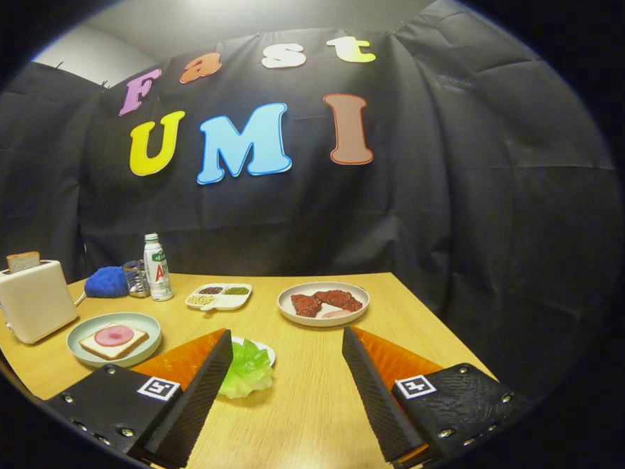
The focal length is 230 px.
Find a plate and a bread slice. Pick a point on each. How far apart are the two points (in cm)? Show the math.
Plate: at (307, 289), depth ≈ 59.7 cm
Bread slice: at (123, 352), depth ≈ 26.1 cm
Difference across the image ≈ 33.0 cm
Depth difference = 59.7 − 26.1 = 33.6 cm
Straight-line distance = √(difference across the image² + depth difference²) = √(33.0² + 33.6²) = 47.1 cm
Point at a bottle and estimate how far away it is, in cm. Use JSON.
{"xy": [154, 255], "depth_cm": 52.6}
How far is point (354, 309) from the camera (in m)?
0.45
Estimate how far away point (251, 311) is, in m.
0.51
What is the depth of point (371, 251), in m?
0.77
